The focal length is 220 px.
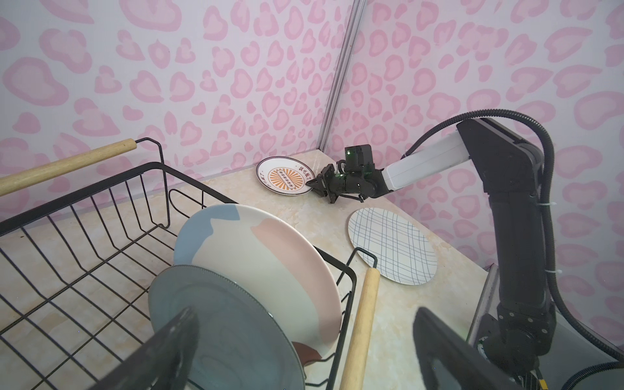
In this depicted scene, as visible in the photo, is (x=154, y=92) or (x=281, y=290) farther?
(x=154, y=92)

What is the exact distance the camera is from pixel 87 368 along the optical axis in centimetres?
30.3

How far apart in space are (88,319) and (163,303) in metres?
0.184

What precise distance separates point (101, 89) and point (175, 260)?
369mm

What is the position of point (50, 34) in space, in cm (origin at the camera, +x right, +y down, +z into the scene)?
(-41.3, -24.6, 35.5)

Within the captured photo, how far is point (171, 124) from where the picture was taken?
0.546 meters

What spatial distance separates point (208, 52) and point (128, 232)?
427mm

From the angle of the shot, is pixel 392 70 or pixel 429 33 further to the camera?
pixel 392 70

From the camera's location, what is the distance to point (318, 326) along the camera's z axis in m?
0.282

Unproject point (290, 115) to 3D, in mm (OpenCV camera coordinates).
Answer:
(-48, -272, 797)

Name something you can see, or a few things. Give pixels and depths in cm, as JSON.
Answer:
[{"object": "pastel plate", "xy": [263, 257], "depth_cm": 27.3}]

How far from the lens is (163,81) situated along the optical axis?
490mm

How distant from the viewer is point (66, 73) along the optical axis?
387 mm

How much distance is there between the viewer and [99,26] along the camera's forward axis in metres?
0.387

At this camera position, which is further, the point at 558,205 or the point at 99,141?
the point at 558,205

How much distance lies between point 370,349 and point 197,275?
348 mm

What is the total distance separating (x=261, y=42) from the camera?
0.593m

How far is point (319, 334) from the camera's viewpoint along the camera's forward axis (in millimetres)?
284
